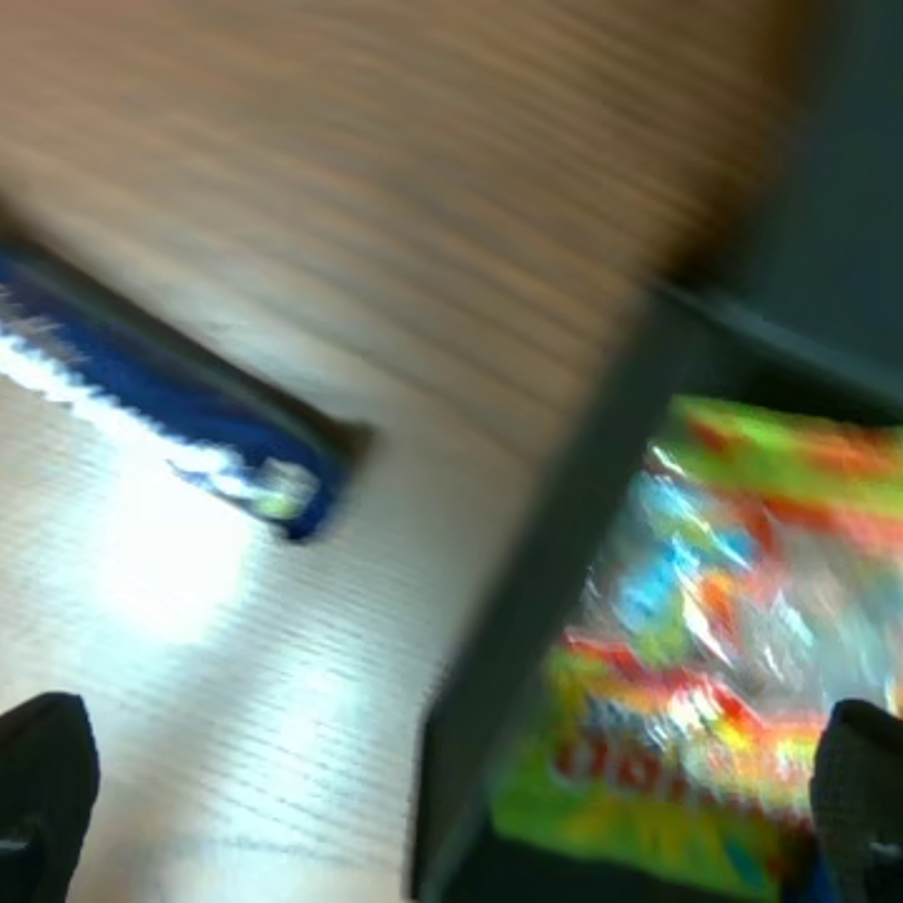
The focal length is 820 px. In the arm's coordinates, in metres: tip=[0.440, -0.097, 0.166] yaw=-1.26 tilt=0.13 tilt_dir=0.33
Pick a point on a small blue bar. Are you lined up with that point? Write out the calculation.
Small blue bar: pixel (119, 387)
Where the gripper would land: (446, 385)
Gap right in the image ≈ -0.096 m
Gap up in the image ≈ 0.005 m
Image right, in the arm's axes = (cos(yaw), sin(yaw)) = (cos(-1.26), sin(-1.26)) = (0.306, -0.952)
Image up, in the arm's axes = (-sin(yaw), cos(yaw)) = (0.952, 0.306)
Move = gap right × image right + gap up × image up = -0.096 × (0.306, -0.952) + 0.005 × (0.952, 0.306) = (-0.025, 0.093) m
Target = tip + move = (0.440, -0.097) + (-0.025, 0.093) = (0.415, -0.004) m
Distance to move = √((-0.025)² + 0.093²) = 0.096 m
Lined up (within 0.02 m)? 0.096 ≥ 0.02, so no
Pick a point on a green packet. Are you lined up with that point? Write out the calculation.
Green packet: pixel (793, 630)
Where the gripper would land: (446, 385)
Gap right in the image ≈ 0.111 m
Gap up in the image ≈ -0.072 m
Image right, in the arm's axes = (cos(yaw), sin(yaw)) = (cos(-1.26), sin(-1.26)) = (0.306, -0.952)
Image up, in the arm's axes = (-sin(yaw), cos(yaw)) = (0.952, 0.306)
Move = gap right × image right + gap up × image up = 0.111 × (0.306, -0.952) + (-0.072) × (0.952, 0.306) = (-0.035, -0.128) m
Target = tip + move = (0.440, -0.097) + (-0.035, -0.128) = (0.405, -0.225) m
Distance to move = √((-0.035)² + (-0.128)²) = 0.133 m
Lined up (within 0.02 m)? 0.133 ≥ 0.02, so no
